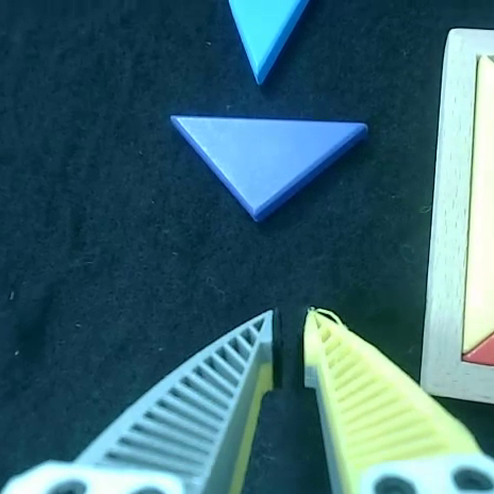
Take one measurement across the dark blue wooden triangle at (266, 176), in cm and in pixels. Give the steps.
Actual span ≈ 3.2 cm
Edges: (265, 218), (269, 120)
Span in the image = √((269 − 265)² + (218 − 120)²) = 98 px
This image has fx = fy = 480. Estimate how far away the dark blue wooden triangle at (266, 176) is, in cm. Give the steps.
Depth = focal length × actual span / span in the image = 480 × 3.2 / 98 = 15.7 cm
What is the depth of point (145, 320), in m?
0.15
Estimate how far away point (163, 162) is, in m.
0.17
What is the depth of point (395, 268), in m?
0.15
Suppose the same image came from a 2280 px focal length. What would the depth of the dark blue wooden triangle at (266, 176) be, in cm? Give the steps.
Depth = focal length × actual span / span in the image = 2280 × 3.2 / 98 = 74.4 cm
